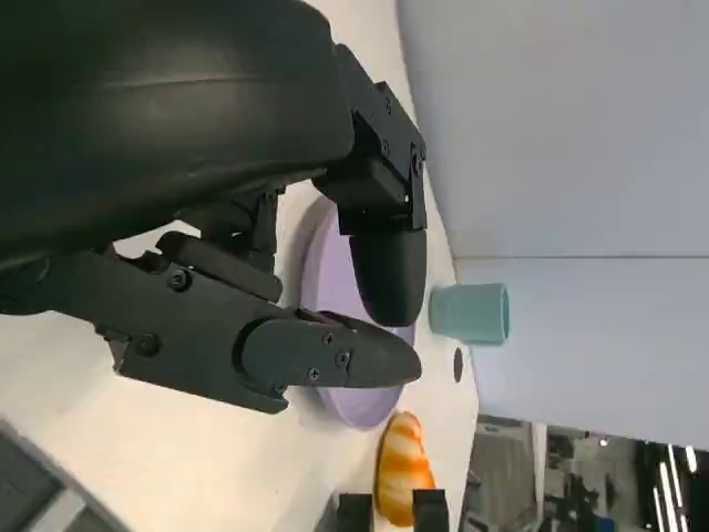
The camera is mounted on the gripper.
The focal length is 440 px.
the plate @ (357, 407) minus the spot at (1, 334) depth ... 224 millimeters
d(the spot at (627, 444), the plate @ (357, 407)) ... 4426 millimeters
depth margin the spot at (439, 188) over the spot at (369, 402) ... 250 millimeters
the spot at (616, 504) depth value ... 3735 millimeters
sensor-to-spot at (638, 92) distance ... 468 millimeters
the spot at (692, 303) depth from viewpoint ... 570 millimeters
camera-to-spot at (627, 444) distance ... 3820 millimeters
